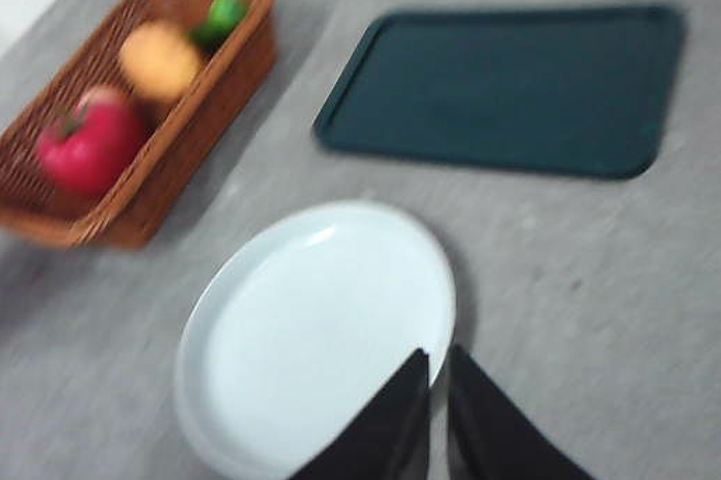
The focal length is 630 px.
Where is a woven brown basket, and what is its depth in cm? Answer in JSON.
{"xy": [186, 119], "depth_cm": 48.6}
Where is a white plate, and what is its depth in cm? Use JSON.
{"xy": [312, 332], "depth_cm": 40.2}
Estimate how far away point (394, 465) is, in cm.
8.0
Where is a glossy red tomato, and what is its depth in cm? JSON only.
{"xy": [88, 143], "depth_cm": 49.3}
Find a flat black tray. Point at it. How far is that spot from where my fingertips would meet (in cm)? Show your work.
Where the fingertips would meet: at (440, 367), depth ~ 12.3 cm
Flat black tray: at (508, 90), depth ~ 46.7 cm
Ahead = object depth - fingertip depth = 46.7 - 12.3 = 34.4 cm
Right of the fingertips ~ 5.3 cm
Down from the fingertips ~ -12.3 cm
Distance = sqrt(ahead**2 + right**2 + down**2) = sqrt(34.4**2 + 5.3**2 + (-12.3)**2) = 36.9 cm
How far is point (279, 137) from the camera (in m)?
0.53
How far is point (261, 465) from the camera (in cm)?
35.5
